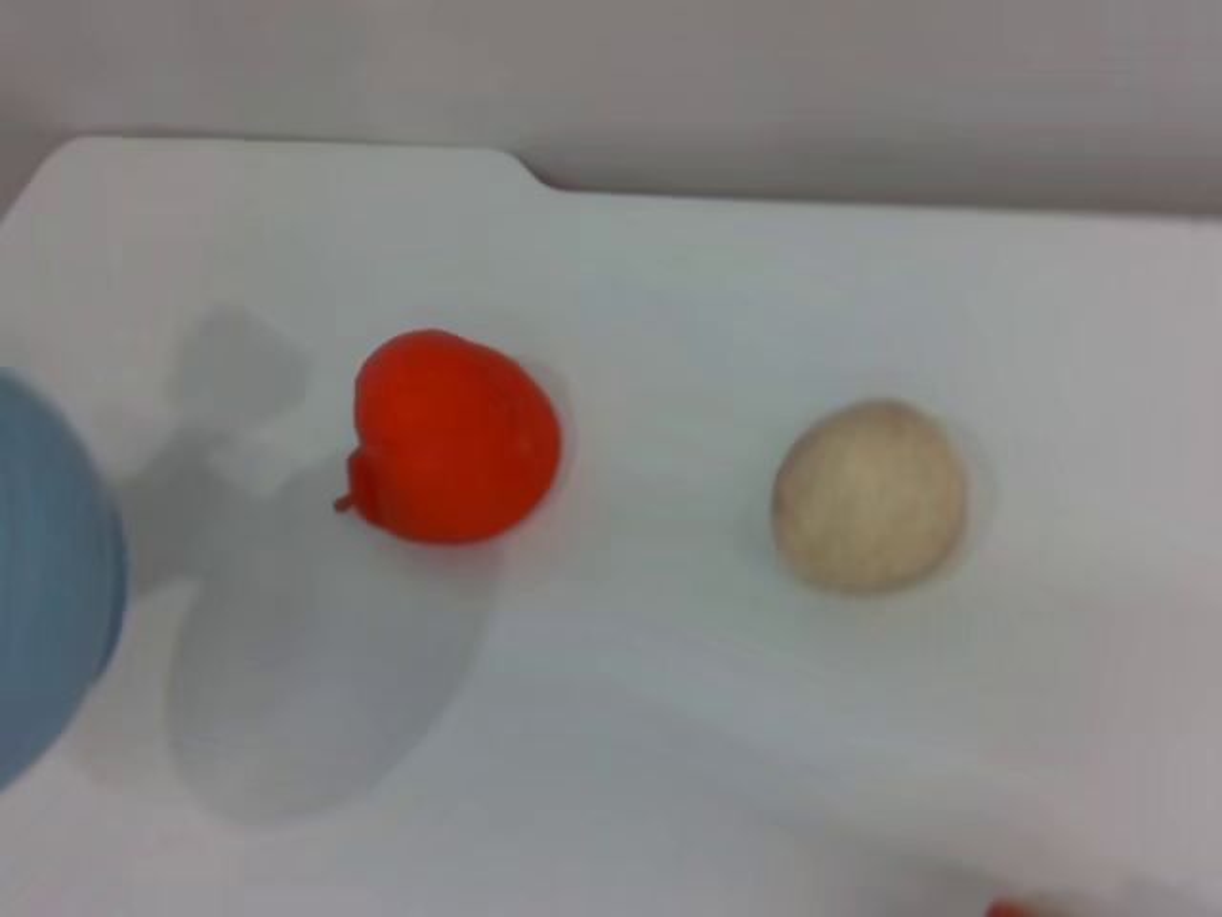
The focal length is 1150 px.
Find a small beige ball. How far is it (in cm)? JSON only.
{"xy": [871, 486], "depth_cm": 32.8}
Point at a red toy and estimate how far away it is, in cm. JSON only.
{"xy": [455, 457], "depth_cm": 39.5}
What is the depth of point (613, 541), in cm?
40.8
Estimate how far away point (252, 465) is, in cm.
51.2
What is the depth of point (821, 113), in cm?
44.5
